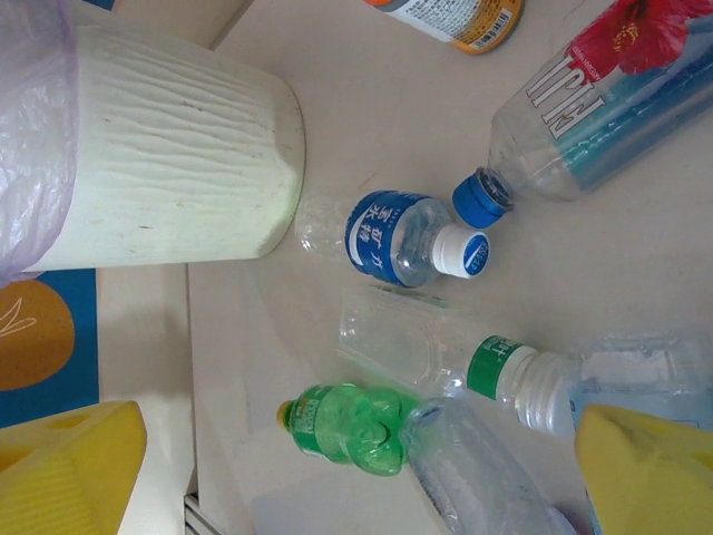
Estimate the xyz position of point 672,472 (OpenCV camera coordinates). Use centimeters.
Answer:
(4.9, 3.2, 6.7)

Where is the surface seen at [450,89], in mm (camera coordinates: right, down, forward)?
(69, -128, 313)

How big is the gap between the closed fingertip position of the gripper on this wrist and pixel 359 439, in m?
0.23

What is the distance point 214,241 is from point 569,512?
364 millimetres

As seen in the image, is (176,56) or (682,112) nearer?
(682,112)

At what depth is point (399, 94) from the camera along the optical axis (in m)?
0.35

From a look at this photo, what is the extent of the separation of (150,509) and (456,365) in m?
0.70

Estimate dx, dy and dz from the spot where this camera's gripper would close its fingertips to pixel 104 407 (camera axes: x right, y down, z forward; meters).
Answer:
(-0.051, -0.006, -0.008)

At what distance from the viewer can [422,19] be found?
246 mm

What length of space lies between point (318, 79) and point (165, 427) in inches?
24.46

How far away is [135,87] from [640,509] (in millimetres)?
389

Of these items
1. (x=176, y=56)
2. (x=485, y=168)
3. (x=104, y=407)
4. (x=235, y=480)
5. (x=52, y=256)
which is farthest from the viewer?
(x=235, y=480)

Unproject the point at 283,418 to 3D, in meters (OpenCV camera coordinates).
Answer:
(-0.065, 0.139, 0.403)

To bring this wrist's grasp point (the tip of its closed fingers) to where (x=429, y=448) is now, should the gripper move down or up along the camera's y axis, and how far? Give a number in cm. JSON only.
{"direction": "down", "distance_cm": 7.9}

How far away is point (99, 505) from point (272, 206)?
0.39 m

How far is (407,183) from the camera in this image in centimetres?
34.6

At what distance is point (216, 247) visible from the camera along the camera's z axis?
45.0cm

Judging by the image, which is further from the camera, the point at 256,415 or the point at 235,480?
the point at 235,480

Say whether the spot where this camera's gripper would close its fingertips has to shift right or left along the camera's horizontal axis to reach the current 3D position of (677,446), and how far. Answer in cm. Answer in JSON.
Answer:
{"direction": "right", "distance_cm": 5.2}

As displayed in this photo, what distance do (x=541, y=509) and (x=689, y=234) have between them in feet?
0.53

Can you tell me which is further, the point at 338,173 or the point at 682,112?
the point at 338,173

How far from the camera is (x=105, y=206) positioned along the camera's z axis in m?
0.34

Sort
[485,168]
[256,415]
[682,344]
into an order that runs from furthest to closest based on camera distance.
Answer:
[256,415]
[485,168]
[682,344]

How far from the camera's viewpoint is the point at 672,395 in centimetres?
16.6

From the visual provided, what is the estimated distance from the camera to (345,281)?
40.5cm

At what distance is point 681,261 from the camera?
0.679 feet

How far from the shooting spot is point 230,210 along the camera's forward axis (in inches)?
16.46
